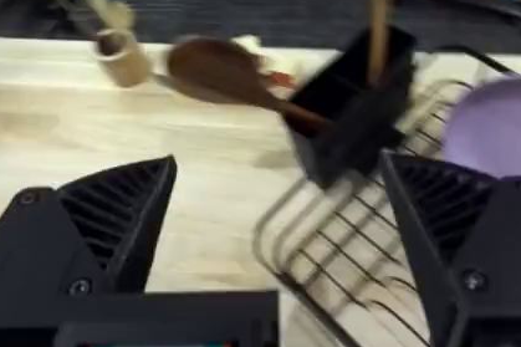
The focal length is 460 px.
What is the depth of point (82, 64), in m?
0.668
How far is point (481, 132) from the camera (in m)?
0.442
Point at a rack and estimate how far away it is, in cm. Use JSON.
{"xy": [328, 249], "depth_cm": 47.4}
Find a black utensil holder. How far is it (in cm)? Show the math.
Pixel: (363, 107)
Edge pixels: (299, 163), (412, 59)
Apparent size = √((412 - 299)² + (163 - 59)²) = 154 px
Actual size ≈ 14.9 cm
Distance from the camera = focal length · actual size / apparent size = 460 · 14.9 / 154 = 44.5 cm
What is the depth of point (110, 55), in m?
0.613
